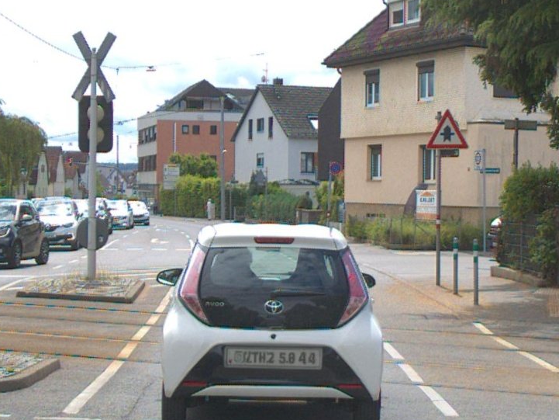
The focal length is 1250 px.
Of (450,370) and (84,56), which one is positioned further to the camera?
(84,56)

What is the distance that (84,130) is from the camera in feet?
76.4

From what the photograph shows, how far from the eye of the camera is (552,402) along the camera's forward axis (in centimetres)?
1095

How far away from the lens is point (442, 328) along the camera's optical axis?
17.1m

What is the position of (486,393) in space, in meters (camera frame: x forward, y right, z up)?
(11.52, 1.90, -1.61)

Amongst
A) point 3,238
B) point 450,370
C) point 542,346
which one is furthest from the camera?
point 3,238

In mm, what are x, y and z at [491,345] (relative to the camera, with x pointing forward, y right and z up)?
(15325, 2593, -1580)

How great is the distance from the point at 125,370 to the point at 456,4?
11326mm

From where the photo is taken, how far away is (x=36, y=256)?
1179 inches

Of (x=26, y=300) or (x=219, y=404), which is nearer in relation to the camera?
(x=219, y=404)

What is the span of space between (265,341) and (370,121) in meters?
41.7

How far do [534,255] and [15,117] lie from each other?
160ft

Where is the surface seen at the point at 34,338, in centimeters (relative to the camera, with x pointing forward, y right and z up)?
(1505, -295, -147)

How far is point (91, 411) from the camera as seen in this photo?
32.2 feet

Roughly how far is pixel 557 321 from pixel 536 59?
6.43 metres

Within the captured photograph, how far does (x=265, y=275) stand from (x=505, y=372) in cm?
515

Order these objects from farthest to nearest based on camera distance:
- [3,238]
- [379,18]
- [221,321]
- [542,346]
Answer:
[379,18]
[3,238]
[542,346]
[221,321]

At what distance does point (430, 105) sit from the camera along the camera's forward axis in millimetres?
45885

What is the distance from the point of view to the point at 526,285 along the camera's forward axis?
2292 centimetres

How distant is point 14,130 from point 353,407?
5867 centimetres

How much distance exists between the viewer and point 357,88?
167 ft

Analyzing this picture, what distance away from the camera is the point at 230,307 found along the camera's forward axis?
8.46m

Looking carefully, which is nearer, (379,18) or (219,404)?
(219,404)
